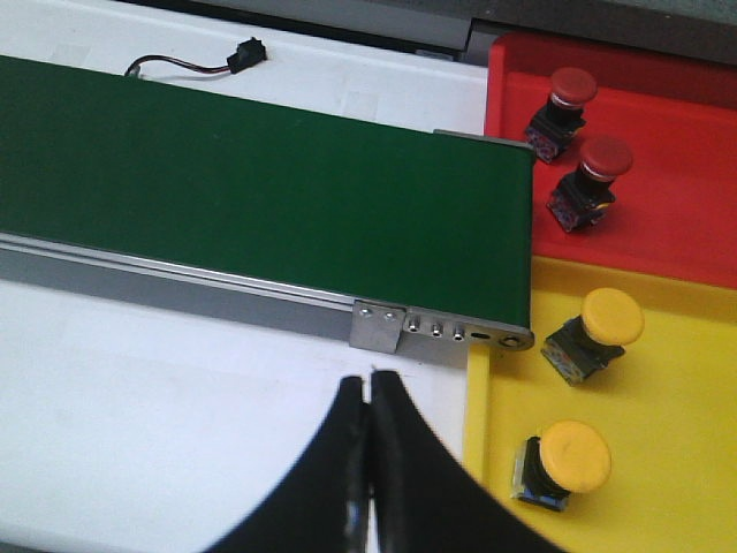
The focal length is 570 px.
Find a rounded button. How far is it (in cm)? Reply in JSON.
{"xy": [571, 83], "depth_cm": 45.3}
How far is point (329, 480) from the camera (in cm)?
7.5
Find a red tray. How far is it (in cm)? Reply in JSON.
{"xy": [669, 225], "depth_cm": 48.2}
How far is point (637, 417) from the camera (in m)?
0.394
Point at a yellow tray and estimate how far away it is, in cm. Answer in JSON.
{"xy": [661, 403], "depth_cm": 40.1}
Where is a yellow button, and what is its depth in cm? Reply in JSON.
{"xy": [574, 454], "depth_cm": 30.2}
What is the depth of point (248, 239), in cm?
36.8
